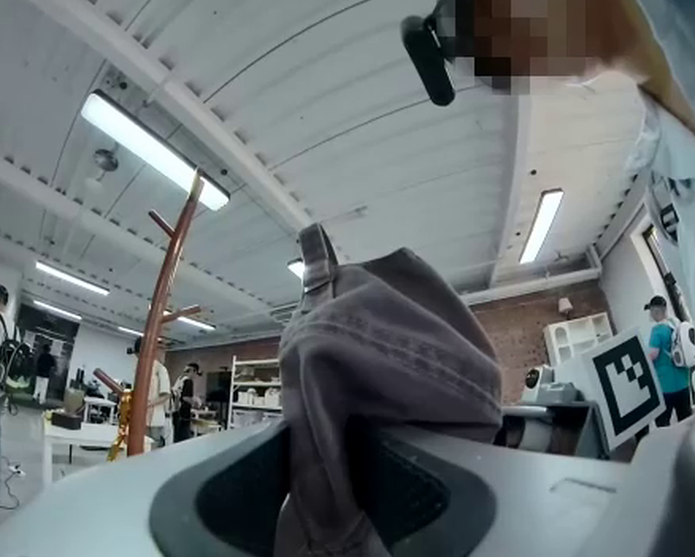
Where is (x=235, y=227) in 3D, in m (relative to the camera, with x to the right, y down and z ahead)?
(-1.256, -0.599, 2.529)

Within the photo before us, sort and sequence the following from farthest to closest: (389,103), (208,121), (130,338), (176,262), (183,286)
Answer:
(130,338) > (183,286) > (389,103) > (208,121) > (176,262)

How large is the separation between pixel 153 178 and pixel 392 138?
7.031 feet

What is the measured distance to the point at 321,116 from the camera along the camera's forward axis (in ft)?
5.137

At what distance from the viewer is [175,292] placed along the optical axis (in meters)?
3.804

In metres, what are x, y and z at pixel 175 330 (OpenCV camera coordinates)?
(-4.002, 1.175, 4.657)

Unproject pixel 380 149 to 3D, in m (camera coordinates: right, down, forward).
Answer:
(0.276, -1.042, 1.852)

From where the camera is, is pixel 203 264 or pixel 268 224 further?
pixel 203 264

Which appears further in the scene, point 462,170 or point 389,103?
point 462,170

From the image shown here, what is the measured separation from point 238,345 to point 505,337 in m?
5.407

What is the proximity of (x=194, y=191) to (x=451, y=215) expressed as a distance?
256.8 cm

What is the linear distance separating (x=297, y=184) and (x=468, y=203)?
175.3 centimetres

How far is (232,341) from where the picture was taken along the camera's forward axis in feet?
16.310

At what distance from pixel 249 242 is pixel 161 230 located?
3.670ft

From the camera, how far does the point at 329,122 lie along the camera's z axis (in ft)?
5.308

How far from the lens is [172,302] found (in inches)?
163.98

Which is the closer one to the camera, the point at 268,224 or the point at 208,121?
the point at 208,121

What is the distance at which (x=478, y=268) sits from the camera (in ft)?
11.764

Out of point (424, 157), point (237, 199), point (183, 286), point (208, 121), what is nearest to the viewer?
point (208, 121)

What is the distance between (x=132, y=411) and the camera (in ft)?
0.978

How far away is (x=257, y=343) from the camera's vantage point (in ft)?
15.862

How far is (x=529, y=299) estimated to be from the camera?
11.933 ft

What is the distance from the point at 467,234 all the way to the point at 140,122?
328.7 cm
